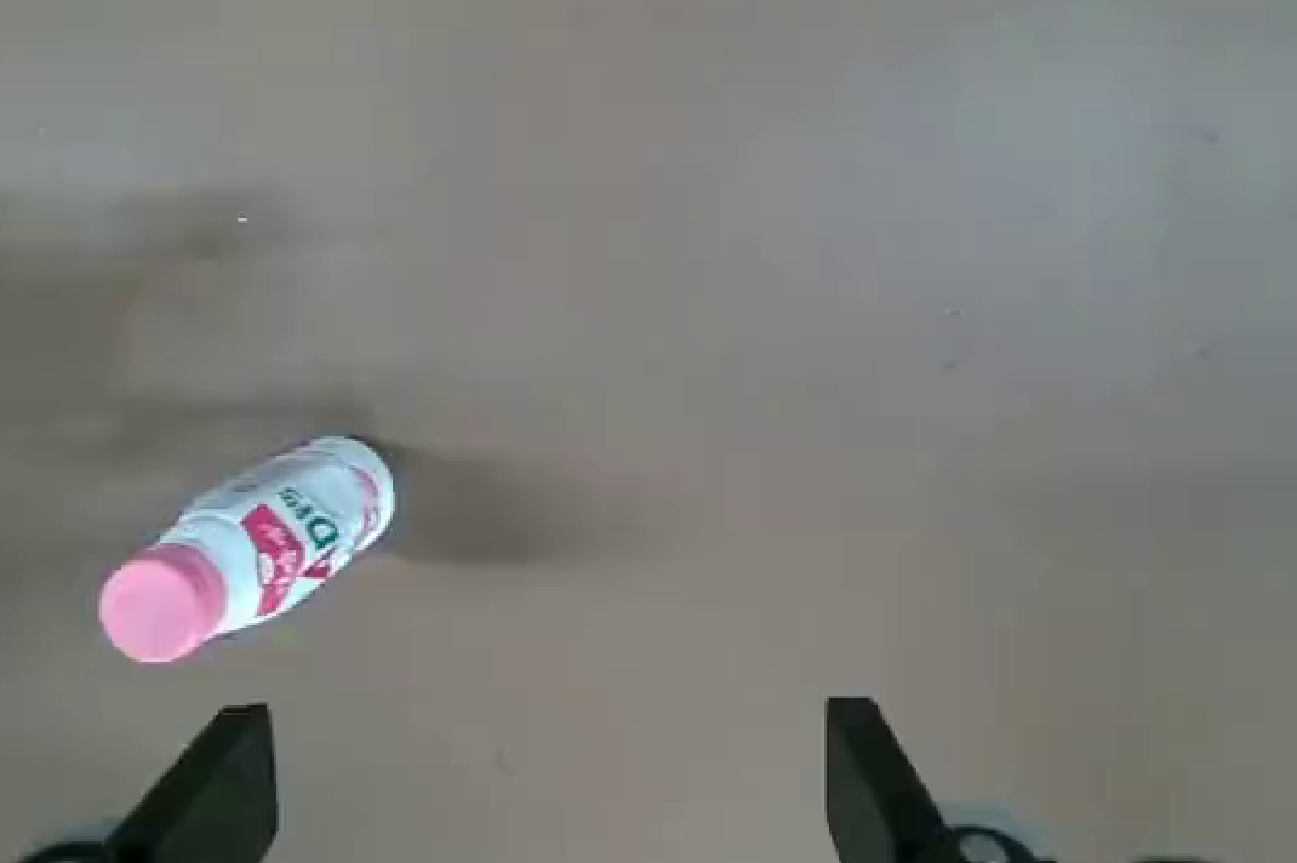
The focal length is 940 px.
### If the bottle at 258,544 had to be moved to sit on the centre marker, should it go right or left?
right

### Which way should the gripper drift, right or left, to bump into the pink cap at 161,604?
left

